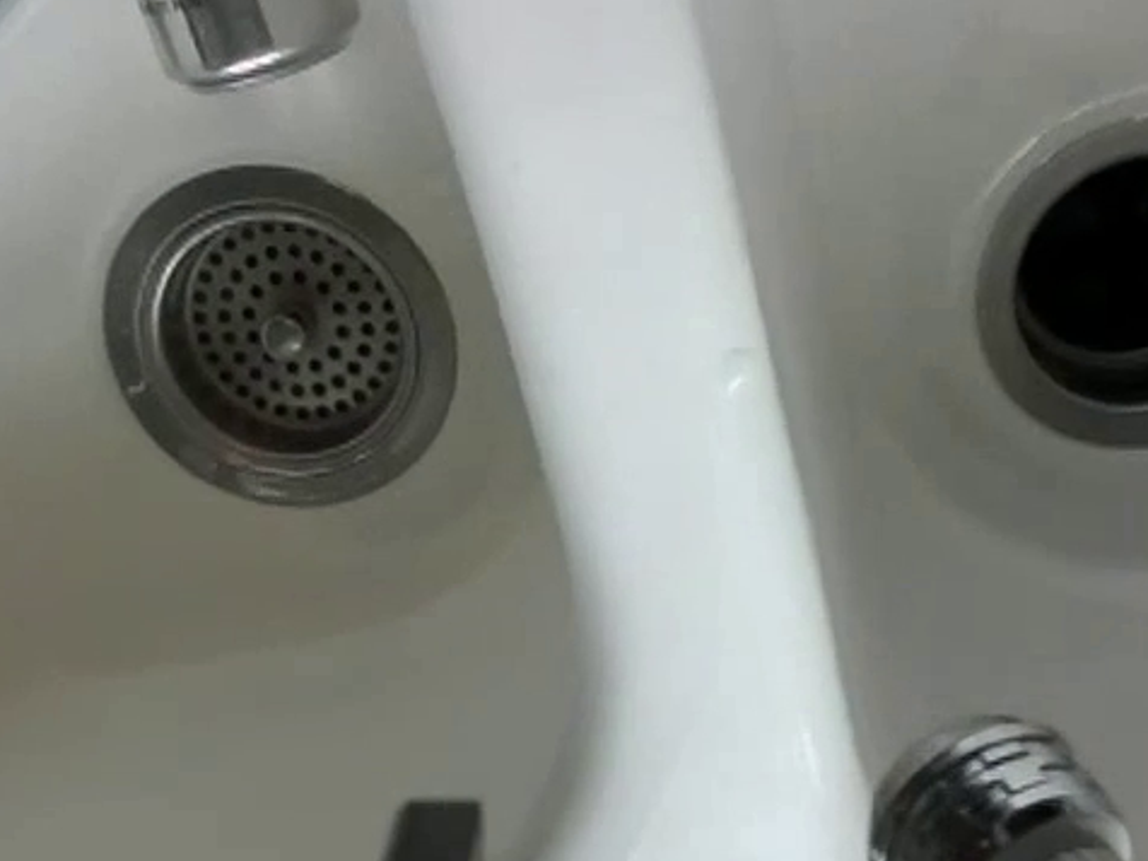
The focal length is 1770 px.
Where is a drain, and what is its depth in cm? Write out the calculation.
Position in the image: (276, 293)
Edge pixels: (109, 336), (452, 336)
Span in pixels = 452 - 109 = 343 px
True span ≈ 11.4 cm
Depth = focal length * true span / span in pixels = 1770 * 11.4 / 343 = 58.8 cm
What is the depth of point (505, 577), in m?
0.605
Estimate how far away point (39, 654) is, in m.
0.632
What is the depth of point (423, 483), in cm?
60.2
